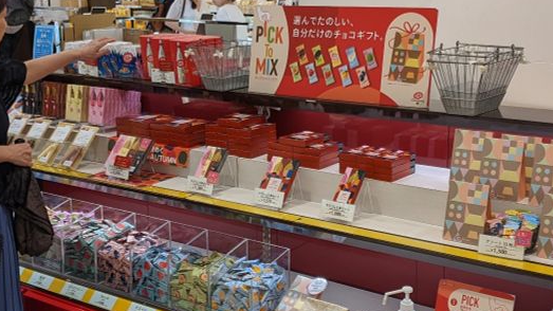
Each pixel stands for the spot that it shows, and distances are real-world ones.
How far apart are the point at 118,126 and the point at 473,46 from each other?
164cm

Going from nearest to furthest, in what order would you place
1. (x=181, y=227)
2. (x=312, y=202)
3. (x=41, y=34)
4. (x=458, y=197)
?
(x=458, y=197), (x=312, y=202), (x=181, y=227), (x=41, y=34)

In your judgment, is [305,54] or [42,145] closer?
[305,54]

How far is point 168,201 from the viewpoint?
10.3ft

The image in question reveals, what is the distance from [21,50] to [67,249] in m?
2.48

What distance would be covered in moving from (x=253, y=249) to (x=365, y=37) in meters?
1.06

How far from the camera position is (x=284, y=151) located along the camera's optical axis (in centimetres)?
301

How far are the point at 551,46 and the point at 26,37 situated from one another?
3.61m

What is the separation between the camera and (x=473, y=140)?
2.53 metres

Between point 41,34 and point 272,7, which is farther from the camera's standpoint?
point 41,34

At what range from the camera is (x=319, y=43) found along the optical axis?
2943 millimetres

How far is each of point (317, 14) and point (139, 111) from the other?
123 cm

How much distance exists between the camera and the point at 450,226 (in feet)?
8.26

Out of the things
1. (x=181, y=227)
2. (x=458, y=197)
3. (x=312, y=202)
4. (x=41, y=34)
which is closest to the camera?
(x=458, y=197)

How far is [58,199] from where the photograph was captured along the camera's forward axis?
399 cm

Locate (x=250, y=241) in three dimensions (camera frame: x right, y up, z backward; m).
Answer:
(-0.11, -0.37, -3.32)

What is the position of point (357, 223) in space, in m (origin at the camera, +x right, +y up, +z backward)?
(0.28, -0.24, -2.72)

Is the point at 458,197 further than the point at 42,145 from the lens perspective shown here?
No

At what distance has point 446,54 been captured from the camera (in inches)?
103

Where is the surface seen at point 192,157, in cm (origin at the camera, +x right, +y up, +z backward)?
(-35, -1, -329)

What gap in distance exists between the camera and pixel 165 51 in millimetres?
3363

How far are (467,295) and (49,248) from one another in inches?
70.2

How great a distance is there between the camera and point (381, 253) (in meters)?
3.09
